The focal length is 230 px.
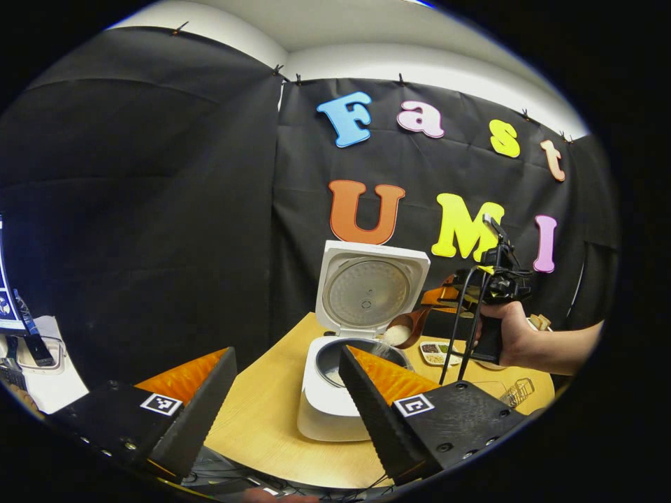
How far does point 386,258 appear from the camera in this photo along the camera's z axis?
460mm

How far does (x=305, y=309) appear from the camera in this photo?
103.1cm

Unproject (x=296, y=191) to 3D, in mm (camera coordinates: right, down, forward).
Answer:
(-173, -314, 974)

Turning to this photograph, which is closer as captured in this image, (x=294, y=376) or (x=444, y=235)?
(x=294, y=376)

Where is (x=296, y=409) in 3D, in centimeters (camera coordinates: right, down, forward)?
(-6.5, 39.7, 37.4)

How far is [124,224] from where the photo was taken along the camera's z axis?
430mm

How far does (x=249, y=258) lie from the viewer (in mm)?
895

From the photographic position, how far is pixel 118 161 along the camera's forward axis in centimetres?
35.4

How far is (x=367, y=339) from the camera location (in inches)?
20.46

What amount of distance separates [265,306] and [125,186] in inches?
33.37

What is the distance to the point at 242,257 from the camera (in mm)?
861

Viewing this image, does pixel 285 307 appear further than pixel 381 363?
Yes

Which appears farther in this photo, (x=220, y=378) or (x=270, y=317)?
(x=270, y=317)

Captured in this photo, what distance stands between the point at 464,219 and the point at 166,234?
1165mm

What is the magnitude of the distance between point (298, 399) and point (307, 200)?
2.860 feet

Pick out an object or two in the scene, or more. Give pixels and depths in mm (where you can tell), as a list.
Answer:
- wire rack (518, 392)
- dark pot (333, 363): 483 mm
- wooden spoon (402, 332)
- white rice cooker (333, 409): 257 mm

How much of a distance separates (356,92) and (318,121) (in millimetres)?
289

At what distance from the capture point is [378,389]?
0.09 meters
